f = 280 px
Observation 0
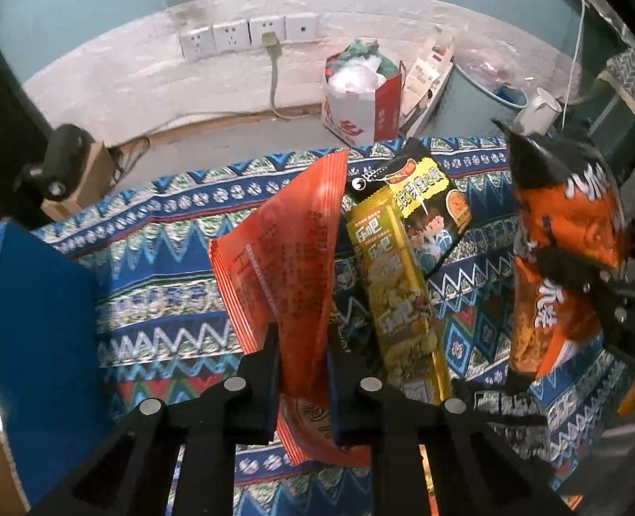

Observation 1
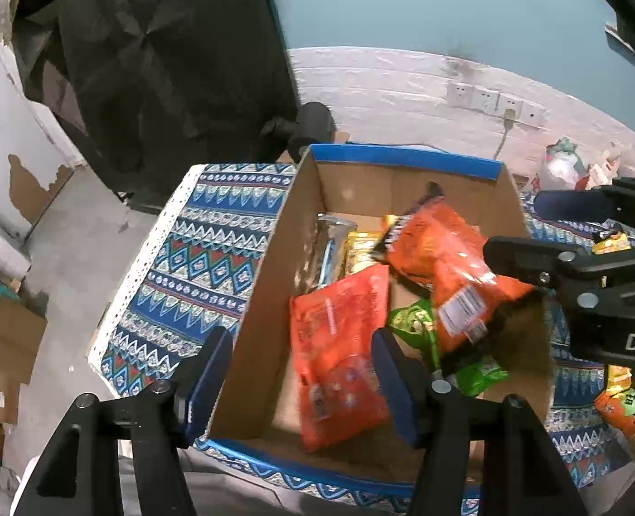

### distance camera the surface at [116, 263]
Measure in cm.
It's 89.8 cm away.

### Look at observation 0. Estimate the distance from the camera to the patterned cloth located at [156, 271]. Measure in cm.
18.2 cm, roughly.

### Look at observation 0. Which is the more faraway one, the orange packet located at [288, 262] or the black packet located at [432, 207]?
It's the black packet.

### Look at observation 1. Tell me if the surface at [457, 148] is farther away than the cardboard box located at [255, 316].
Yes

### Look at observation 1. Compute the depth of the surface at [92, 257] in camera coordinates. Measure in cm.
Roughly 94.4 cm from the viewpoint.

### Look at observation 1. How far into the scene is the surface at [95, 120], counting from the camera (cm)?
I'd say 42.1 cm.

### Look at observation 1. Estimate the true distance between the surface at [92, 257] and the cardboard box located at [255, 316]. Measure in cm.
Around 120.4 cm.

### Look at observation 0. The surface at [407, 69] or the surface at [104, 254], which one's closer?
The surface at [104, 254] is closer to the camera.

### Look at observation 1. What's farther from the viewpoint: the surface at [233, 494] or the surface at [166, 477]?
The surface at [233, 494] is further away.

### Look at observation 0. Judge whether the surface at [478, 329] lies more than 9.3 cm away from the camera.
Yes

